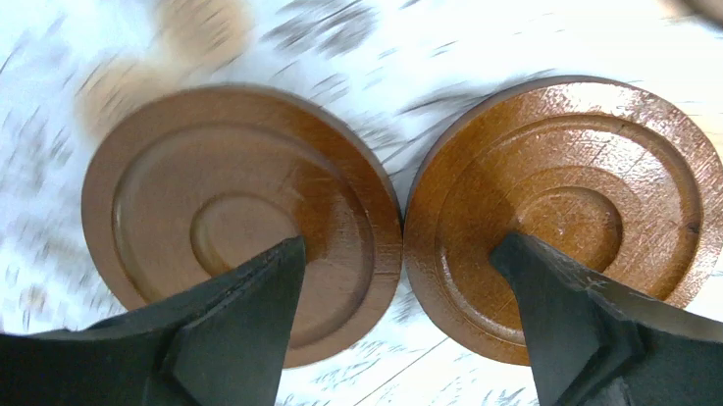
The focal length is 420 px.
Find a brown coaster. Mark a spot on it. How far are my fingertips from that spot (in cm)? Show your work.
Where the fingertips would meet: pixel (411, 245), depth ≈ 14.9 cm
Brown coaster: pixel (576, 163), depth ≈ 13.6 cm
Ahead = object depth - fingertip depth = 13.6 - 14.9 = -1.3 cm
Right of the fingertips ≈ 5.3 cm
Down from the fingertips ≈ -2.8 cm
Total distance = √(ahead² + right² + down²) = √((-1.3)² + 5.3² + (-2.8)²) = 6.1 cm
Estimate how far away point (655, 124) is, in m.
0.132
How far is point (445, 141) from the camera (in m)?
0.134
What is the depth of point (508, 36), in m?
0.128
